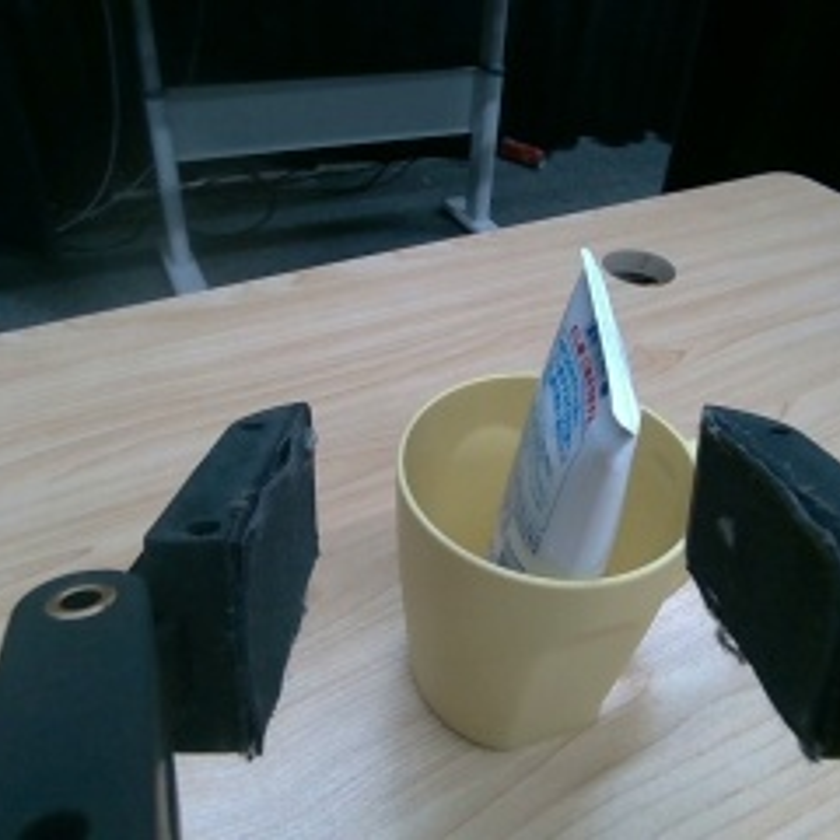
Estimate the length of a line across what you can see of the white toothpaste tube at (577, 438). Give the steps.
Real span ≈ 6.7 cm
Endpoints: (546, 576), (608, 307)
Span in the image = √((608 − 546)² + (576 − 307)²) = 276 px
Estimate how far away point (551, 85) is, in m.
2.26
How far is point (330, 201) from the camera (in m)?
2.01
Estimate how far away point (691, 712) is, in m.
0.27
